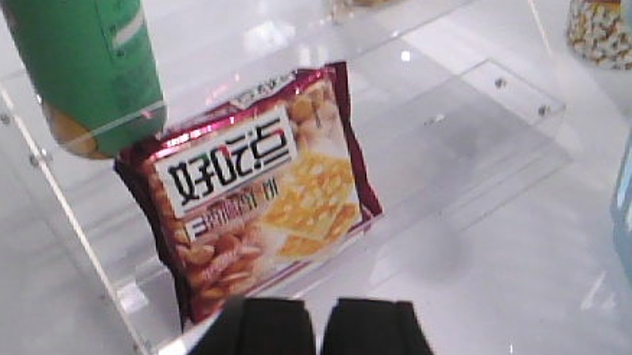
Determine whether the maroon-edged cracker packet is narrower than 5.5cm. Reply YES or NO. NO
